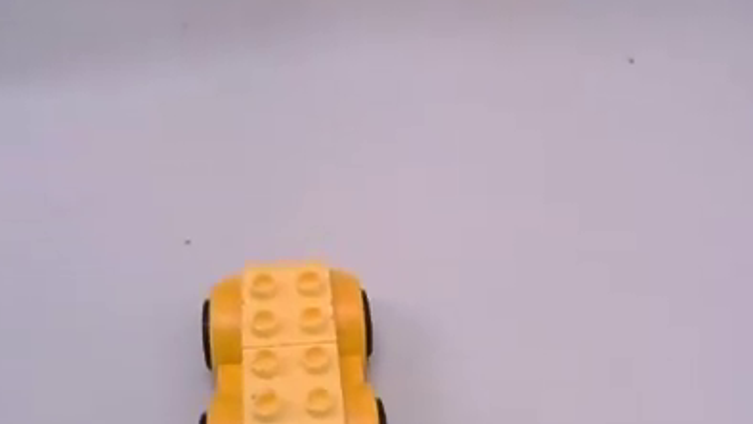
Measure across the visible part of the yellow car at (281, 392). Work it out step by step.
True size ≈ 5.5 cm
Endpoints: (211, 392), (375, 392)
Size in pixels = 375 − 211 = 164 px
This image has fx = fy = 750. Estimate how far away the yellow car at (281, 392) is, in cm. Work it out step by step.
Distance from the camera = focal length × true size ÷ size in pixels = 750 × 5.5 ÷ 164 = 25.2 cm
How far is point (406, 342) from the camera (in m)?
0.303
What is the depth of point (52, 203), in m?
0.331
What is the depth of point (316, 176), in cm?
36.0
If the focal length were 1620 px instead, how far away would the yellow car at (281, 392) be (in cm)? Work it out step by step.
Distance from the camera = focal length × true size ÷ size in pixels = 1620 × 5.5 ÷ 164 = 54.3 cm
